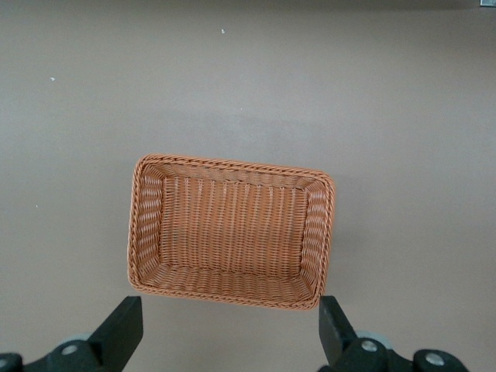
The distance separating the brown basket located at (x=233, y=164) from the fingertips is 336 mm.
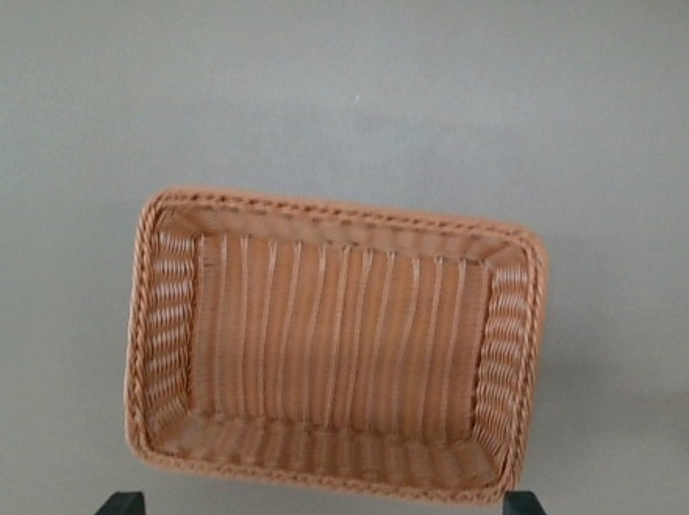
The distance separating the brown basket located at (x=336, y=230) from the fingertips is 373 mm.
